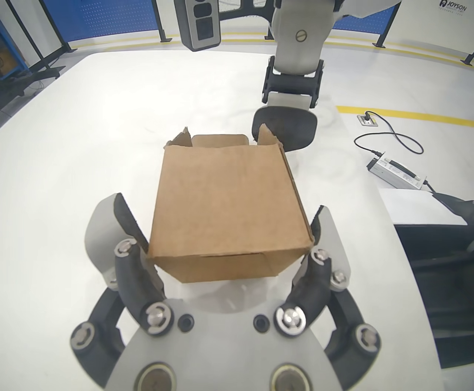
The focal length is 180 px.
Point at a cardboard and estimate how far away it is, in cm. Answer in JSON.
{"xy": [229, 216], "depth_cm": 9.3}
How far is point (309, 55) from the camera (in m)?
0.14
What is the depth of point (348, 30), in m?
2.13
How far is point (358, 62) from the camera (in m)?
1.81
